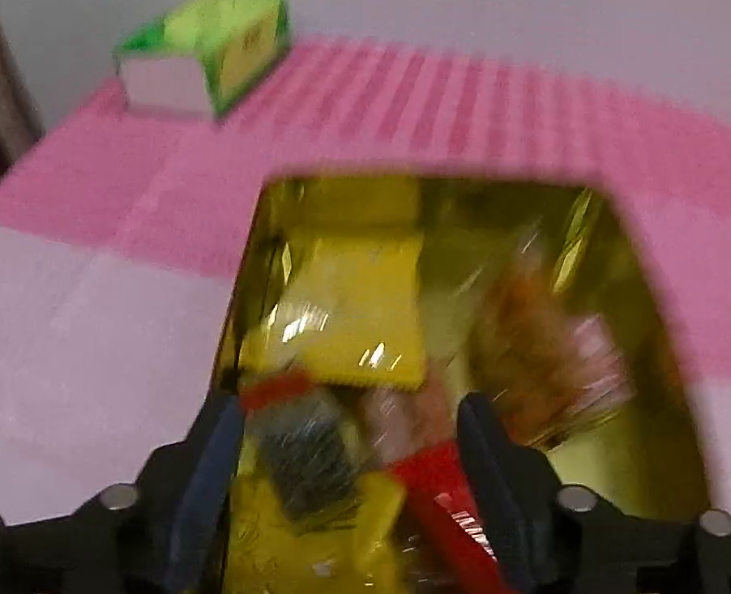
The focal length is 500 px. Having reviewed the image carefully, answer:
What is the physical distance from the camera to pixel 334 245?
0.23m

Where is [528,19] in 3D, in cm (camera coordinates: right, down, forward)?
(14.9, -24.4, 37.8)

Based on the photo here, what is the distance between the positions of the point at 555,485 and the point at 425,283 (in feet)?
0.56

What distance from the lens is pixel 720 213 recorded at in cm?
28.9

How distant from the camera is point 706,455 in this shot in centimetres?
14.3

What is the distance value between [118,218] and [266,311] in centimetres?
15.2

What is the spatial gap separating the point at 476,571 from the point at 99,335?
21.0 cm

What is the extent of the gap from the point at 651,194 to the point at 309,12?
1.162 ft

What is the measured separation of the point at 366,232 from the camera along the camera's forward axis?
0.26 meters

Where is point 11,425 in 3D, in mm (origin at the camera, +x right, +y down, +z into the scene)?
(-177, 68, 199)

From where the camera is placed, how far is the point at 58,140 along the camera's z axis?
13.77 inches

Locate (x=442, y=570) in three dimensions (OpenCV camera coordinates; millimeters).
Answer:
(28, 97, 156)

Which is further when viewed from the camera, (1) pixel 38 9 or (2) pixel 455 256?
(1) pixel 38 9

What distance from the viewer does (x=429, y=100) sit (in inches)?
14.37

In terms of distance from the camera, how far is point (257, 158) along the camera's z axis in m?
0.32

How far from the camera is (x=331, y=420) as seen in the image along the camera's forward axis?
145 millimetres

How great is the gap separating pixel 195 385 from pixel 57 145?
0.28m

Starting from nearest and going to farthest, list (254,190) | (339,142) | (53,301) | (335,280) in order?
(335,280) < (53,301) < (254,190) < (339,142)

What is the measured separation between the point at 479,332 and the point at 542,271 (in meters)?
0.04

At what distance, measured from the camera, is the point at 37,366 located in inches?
8.68

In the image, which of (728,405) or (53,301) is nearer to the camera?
(728,405)

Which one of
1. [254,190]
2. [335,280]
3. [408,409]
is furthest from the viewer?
[254,190]

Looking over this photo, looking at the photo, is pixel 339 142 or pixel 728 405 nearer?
pixel 728 405
